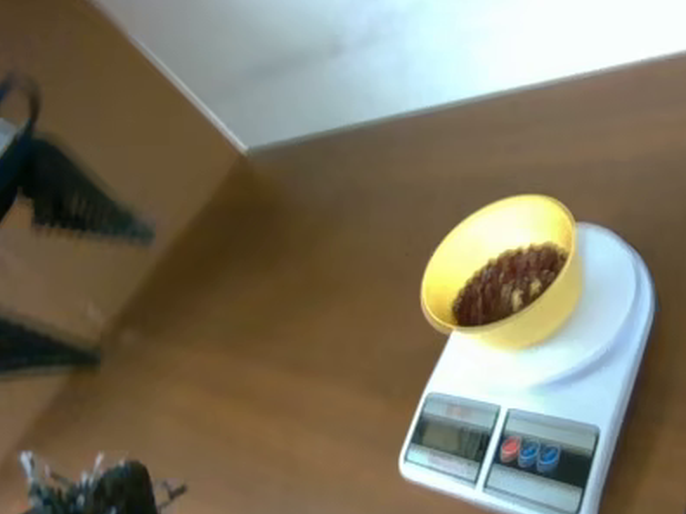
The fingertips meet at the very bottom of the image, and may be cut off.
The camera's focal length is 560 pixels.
the bowl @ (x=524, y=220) lateral position vs fingertips: 6.9 centimeters right
the scale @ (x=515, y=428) lateral position vs fingertips: 5.7 centimeters right
the bowl depth along approach from the fingertips: 33.5 centimeters
